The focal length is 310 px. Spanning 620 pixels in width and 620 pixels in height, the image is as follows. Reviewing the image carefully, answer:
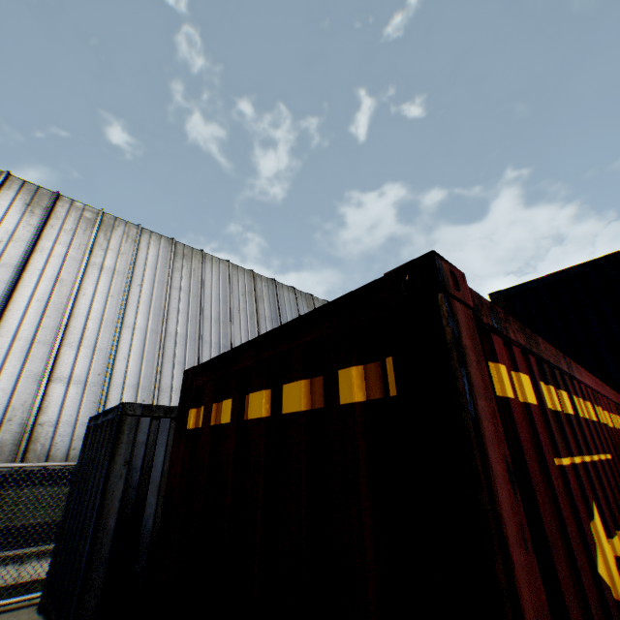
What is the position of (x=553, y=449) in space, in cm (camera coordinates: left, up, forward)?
(-136, -77, 172)

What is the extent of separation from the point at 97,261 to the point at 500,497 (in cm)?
1362

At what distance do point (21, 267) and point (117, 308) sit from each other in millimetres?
2801

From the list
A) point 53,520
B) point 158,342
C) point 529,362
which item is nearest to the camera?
point 529,362

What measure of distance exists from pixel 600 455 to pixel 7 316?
12.6 m

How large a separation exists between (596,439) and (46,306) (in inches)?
497

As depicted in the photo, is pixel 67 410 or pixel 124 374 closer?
pixel 67 410

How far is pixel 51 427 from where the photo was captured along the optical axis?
8.11m

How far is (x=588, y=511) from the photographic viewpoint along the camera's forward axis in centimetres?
177

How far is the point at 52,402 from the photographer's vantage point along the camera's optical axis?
840cm

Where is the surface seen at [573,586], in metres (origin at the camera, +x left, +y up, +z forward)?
(-1.10, -1.16, 1.30)

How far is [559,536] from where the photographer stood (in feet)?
4.52

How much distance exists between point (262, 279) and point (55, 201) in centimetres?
917

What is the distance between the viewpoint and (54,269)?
1025 centimetres

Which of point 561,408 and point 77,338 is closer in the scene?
point 561,408

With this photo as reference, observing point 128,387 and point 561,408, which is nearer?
point 561,408

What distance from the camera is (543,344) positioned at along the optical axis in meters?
2.32

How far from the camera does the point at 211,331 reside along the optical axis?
13.1 metres

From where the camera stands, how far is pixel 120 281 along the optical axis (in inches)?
456

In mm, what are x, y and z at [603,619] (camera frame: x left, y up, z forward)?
(-1274, -1346, 1348)

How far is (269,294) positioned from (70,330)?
9.15m

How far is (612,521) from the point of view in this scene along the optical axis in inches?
82.0

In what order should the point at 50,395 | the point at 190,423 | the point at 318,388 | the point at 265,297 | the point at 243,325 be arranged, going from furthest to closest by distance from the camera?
1. the point at 265,297
2. the point at 243,325
3. the point at 50,395
4. the point at 190,423
5. the point at 318,388
